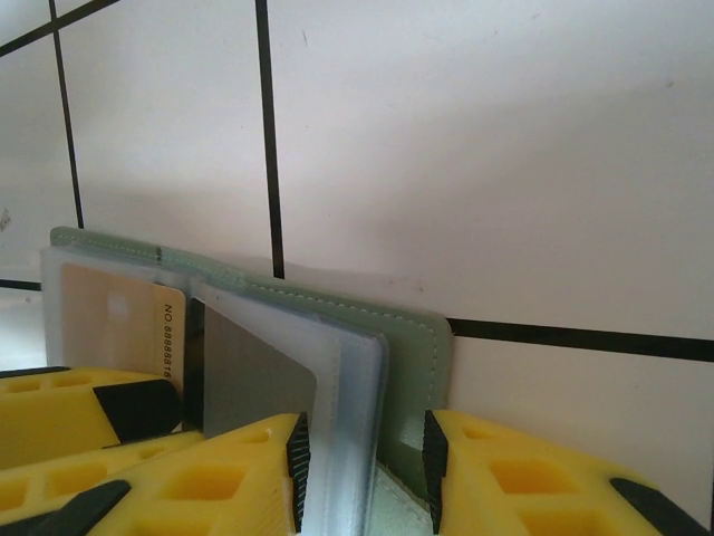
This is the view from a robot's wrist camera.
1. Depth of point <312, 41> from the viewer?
Roughly 10.7 centimeters.
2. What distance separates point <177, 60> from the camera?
That's 13.1 centimeters.
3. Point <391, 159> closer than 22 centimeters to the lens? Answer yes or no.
Yes
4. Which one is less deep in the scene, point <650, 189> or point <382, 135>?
Point <650, 189>, by the look of it.
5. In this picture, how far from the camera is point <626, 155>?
Depth: 7.8 centimeters.
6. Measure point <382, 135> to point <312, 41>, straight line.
It's about 3.0 centimeters.
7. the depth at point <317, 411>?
It's about 11.2 centimeters away.
